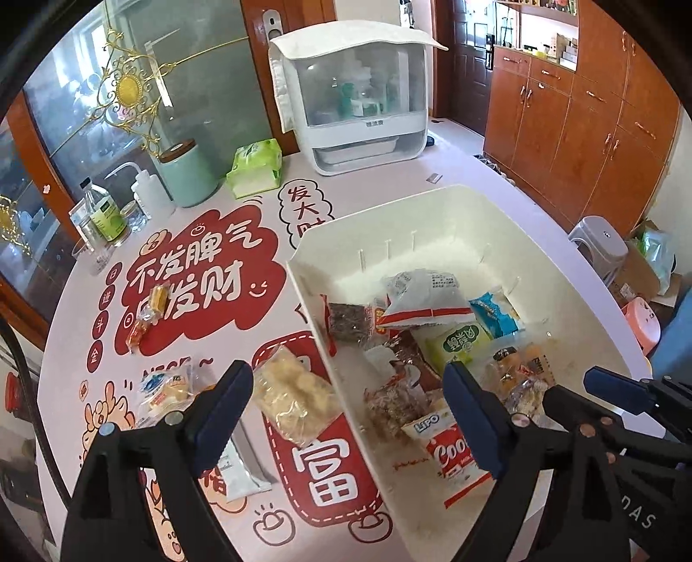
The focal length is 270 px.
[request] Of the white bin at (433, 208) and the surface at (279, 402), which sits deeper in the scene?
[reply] white bin at (433, 208)
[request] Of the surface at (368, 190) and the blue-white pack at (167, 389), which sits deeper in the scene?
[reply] surface at (368, 190)
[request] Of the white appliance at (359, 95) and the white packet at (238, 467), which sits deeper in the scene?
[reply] white appliance
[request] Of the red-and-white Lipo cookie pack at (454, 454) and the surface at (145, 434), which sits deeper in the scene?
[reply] red-and-white Lipo cookie pack at (454, 454)
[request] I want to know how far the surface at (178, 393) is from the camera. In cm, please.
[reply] 22.4
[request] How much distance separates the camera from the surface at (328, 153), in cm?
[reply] 44.4
